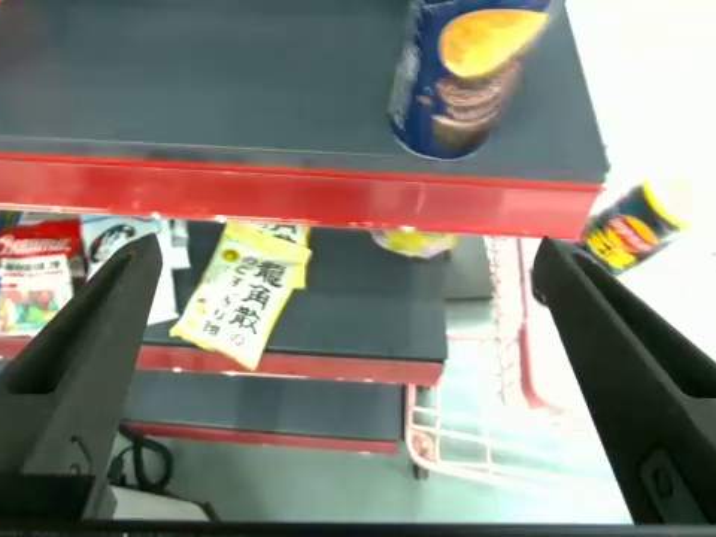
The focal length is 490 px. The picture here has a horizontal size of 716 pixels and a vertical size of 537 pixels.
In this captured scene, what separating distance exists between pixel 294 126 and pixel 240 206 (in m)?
0.061

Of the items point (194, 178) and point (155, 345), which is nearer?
point (194, 178)

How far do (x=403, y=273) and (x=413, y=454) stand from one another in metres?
0.444

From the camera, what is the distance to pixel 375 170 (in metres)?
0.296

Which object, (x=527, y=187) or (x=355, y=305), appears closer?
(x=527, y=187)

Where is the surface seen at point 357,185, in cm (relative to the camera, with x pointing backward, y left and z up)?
(-29.9, 0.1, 5.0)

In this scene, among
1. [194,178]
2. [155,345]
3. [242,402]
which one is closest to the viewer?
[194,178]

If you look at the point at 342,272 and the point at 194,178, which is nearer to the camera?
the point at 194,178

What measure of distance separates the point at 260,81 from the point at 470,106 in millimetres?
144

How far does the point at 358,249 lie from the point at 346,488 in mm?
599

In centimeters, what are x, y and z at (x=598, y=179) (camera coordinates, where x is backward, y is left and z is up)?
(-30.7, -14.2, 5.3)

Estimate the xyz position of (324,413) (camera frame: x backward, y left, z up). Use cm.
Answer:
(-101.7, 7.2, -30.3)

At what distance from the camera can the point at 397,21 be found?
1.193 ft

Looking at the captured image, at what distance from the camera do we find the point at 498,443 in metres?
1.110

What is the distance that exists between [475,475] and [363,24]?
88.4cm

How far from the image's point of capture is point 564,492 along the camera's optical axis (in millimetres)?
1091

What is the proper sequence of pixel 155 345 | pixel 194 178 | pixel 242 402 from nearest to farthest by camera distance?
pixel 194 178, pixel 155 345, pixel 242 402

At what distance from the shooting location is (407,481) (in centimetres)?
108.4

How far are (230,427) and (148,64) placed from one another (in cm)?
82.8

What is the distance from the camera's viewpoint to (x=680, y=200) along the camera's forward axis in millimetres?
456

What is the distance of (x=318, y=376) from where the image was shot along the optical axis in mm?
693

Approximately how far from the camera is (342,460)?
3.564 ft

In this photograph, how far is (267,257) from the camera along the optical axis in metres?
0.701
